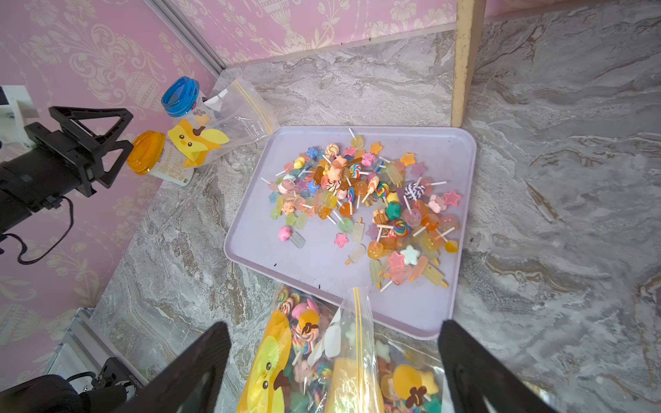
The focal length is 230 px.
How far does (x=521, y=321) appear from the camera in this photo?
242 mm

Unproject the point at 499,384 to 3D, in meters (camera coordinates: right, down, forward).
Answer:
(0.046, 0.046, 0.063)

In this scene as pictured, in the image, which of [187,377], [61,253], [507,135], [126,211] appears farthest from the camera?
[126,211]

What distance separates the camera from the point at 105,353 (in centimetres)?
46.8

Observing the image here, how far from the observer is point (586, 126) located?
11.14 inches

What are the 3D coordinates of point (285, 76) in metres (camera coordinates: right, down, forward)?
(-0.112, -0.292, 0.578)

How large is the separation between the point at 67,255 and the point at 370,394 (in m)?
0.718

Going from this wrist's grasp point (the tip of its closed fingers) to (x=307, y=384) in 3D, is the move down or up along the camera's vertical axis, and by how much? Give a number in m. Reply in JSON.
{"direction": "down", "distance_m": 0.147}

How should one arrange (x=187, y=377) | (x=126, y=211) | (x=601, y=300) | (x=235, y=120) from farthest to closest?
(x=126, y=211) > (x=235, y=120) > (x=601, y=300) > (x=187, y=377)

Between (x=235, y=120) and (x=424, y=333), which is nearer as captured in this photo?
(x=424, y=333)

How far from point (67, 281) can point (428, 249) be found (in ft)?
2.579

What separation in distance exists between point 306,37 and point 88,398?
0.769m

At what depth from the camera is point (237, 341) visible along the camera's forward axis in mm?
363

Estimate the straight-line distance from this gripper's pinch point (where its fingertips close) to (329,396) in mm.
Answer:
208

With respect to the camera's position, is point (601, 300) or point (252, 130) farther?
point (252, 130)

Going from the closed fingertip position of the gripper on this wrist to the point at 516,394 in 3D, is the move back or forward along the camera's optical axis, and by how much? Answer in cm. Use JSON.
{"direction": "back", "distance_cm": 3.5}

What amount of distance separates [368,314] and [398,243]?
0.302ft

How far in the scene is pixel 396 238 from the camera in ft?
1.003

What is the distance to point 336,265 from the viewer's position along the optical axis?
342mm

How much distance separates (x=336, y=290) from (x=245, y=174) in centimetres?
31.0

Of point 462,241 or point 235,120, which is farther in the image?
point 235,120

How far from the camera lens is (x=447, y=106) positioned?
1.207 ft

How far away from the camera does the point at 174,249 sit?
504 millimetres

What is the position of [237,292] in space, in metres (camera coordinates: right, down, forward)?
(-0.159, 0.144, 0.396)

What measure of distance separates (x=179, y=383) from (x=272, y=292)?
0.317 metres

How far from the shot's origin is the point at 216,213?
0.492 metres

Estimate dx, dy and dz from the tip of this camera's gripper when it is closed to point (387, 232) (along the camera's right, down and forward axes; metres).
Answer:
(0.077, -0.012, 0.223)
